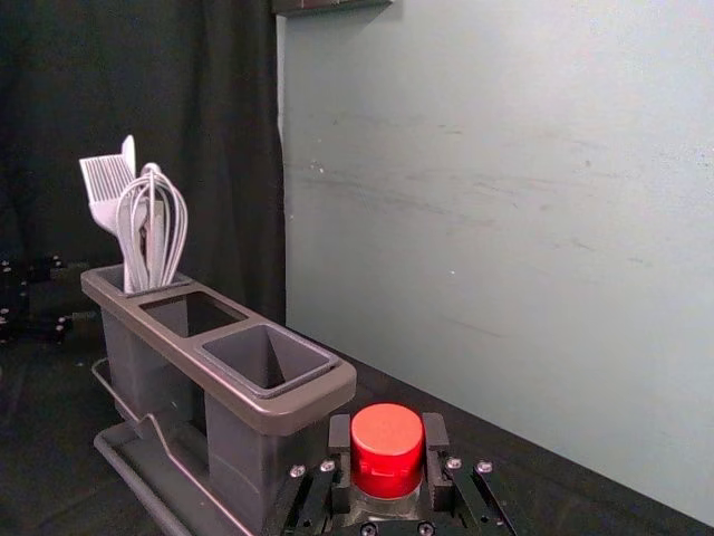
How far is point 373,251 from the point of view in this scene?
877mm

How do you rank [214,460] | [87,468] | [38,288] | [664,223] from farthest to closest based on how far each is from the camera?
[38,288] > [664,223] > [87,468] > [214,460]

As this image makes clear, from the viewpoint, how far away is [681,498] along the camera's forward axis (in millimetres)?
631

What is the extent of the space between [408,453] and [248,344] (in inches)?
5.74

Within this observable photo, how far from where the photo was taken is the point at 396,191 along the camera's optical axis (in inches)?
31.85

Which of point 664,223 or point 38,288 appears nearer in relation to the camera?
point 664,223

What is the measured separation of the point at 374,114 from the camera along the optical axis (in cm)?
80.2

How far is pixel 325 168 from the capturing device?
90.7 cm

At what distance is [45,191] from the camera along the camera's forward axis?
2.470 ft

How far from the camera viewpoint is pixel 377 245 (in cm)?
86.5

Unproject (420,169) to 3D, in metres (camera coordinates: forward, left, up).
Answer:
(0.768, -0.111, 0.174)

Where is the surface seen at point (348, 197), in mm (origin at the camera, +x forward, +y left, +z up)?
(883, 16, 144)

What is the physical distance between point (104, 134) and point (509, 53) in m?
0.697

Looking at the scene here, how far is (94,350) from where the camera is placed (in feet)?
1.708

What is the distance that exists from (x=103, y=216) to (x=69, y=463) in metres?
0.214

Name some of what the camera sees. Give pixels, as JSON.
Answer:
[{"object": "red cap", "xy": [387, 450]}]

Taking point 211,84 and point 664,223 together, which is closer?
point 664,223

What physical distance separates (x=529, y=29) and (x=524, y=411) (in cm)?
60.0
